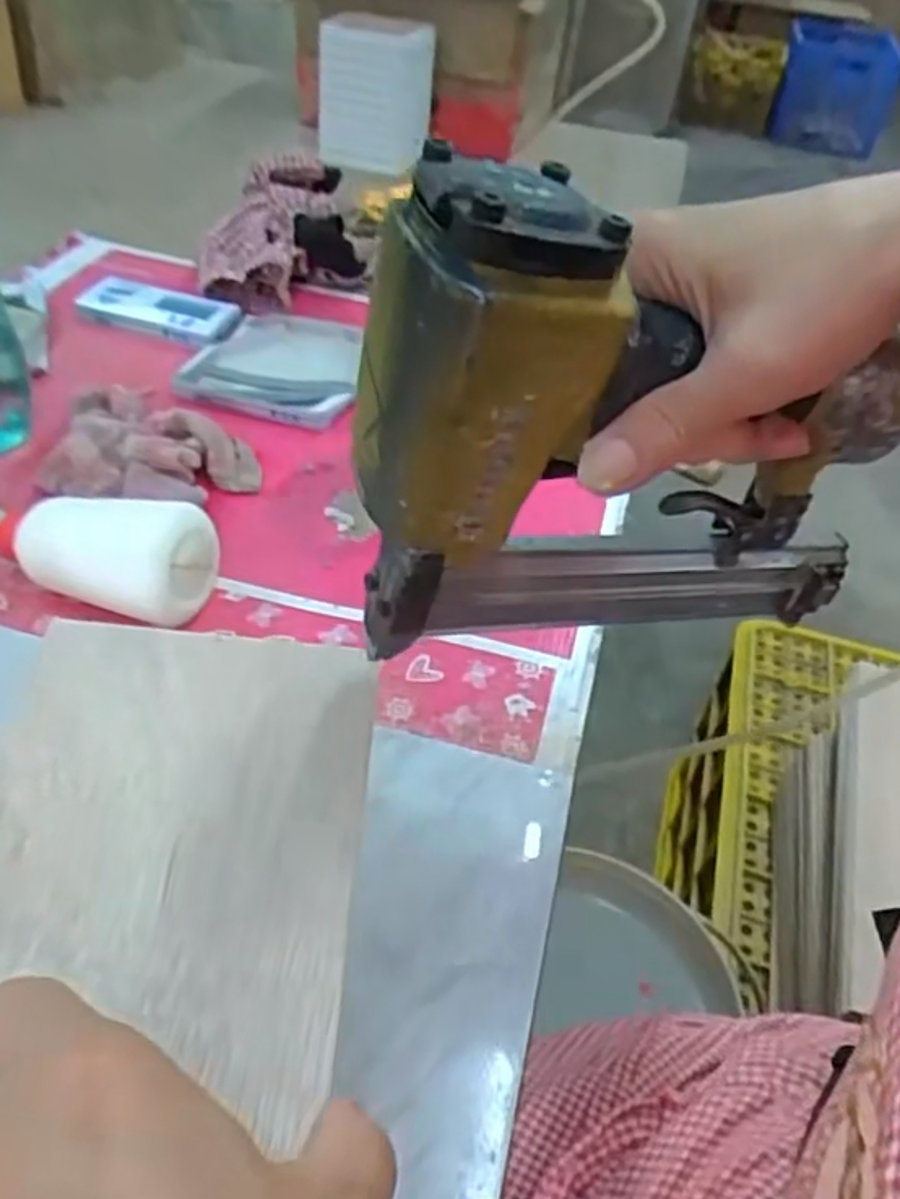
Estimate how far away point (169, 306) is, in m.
0.749
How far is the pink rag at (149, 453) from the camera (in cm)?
60.3
